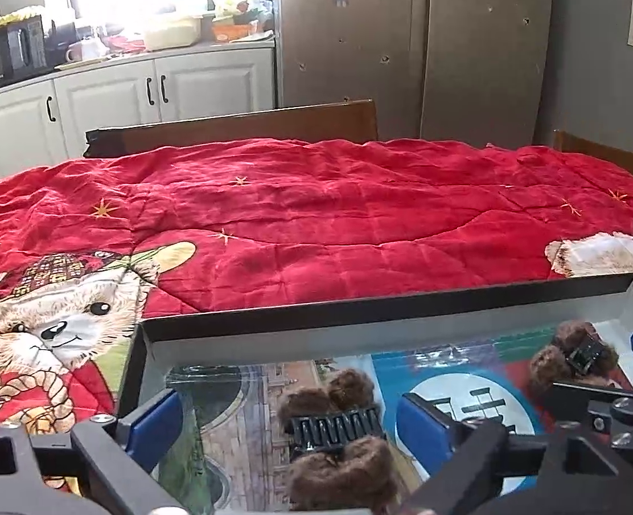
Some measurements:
Give me the direct distance from the shallow black-rimmed tray seen at 384,306 to the surface at 146,320. Answer: 11.8cm
Quick one: depth of the surface at 523,50? Answer: 120.0cm
The surface at 146,320 vs the surface at 176,229: is the first one farther from the camera? Reply YES or NO. Answer: NO
At what distance from the camera does the shallow black-rimmed tray seen at 384,306 appear? Answer: 21.2cm
The surface at 49,230 and the surface at 395,35: which is further from the camera? Answer: The surface at 395,35
Between the surface at 49,230 and the surface at 395,35, how far is it? Answer: 116.3cm
